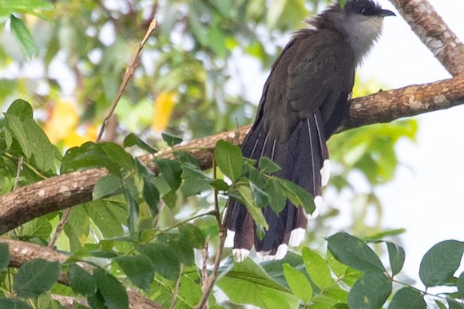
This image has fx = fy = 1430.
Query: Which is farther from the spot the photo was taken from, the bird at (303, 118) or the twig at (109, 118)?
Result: bird
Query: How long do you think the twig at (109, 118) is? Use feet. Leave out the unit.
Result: 0.9
